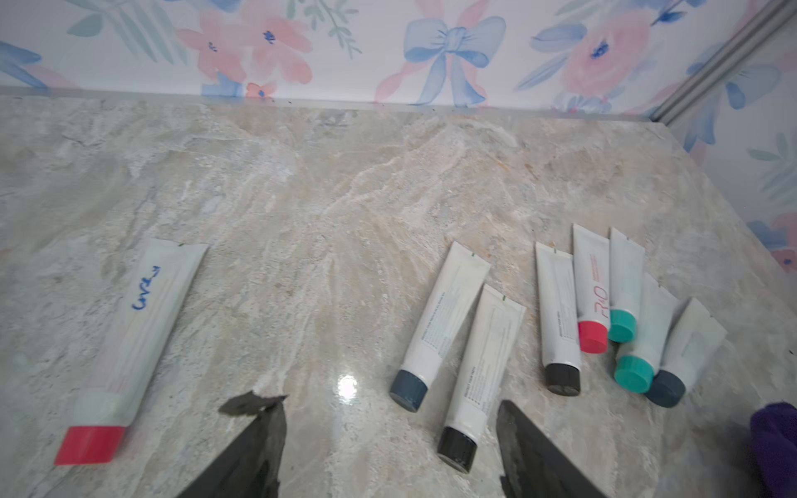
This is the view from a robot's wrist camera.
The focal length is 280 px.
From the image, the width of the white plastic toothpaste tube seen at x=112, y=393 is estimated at 42 mm.
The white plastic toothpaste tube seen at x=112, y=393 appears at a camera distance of 189 mm.
